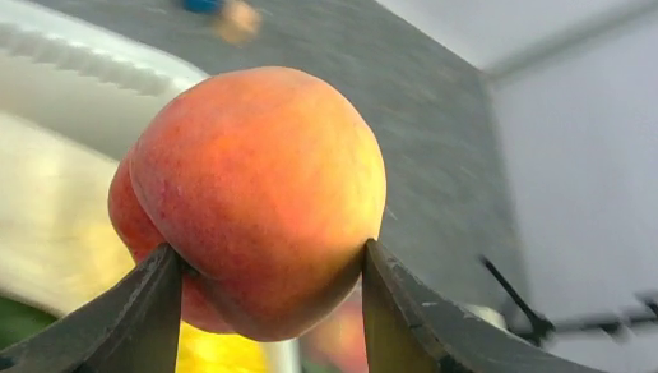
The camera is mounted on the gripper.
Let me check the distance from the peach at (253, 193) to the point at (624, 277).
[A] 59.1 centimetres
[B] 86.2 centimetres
[B]
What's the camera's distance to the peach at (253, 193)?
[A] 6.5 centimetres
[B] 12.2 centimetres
[B]
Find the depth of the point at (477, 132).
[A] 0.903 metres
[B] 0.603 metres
[A]
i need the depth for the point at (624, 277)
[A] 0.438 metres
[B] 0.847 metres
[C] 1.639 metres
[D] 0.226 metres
[B]
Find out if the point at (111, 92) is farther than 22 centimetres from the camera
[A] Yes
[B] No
[A]
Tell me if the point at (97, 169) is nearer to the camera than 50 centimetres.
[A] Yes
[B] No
[A]
